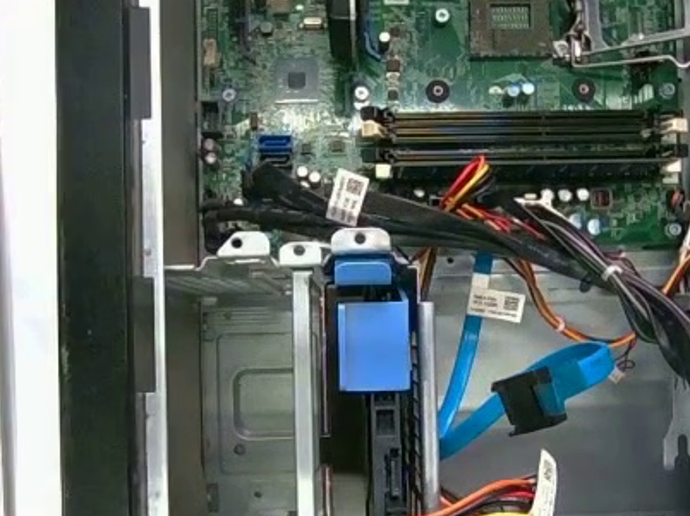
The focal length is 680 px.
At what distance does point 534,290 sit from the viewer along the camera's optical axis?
1.040ft

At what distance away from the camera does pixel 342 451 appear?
0.662 feet

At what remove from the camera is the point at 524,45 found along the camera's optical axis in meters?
0.352

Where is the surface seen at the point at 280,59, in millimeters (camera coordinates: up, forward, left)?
(100, 353, 32)

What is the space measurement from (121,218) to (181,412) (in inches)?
5.36

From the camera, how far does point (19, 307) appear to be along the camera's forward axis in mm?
362

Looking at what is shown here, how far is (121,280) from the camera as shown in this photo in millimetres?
185

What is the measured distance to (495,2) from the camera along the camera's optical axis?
35.5 cm

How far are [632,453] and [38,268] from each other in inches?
12.93

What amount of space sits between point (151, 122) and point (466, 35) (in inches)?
8.29

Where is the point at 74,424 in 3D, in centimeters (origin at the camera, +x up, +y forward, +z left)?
(-4.5, 18.1, 7.2)

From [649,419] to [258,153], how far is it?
0.807ft

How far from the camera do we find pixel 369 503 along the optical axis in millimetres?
202

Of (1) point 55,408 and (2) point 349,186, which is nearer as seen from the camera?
(2) point 349,186

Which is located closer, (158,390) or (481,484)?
(158,390)

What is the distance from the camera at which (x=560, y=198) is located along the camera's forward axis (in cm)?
33.4

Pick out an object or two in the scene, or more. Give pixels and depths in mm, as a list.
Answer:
- disk [375, 348]: 200 mm
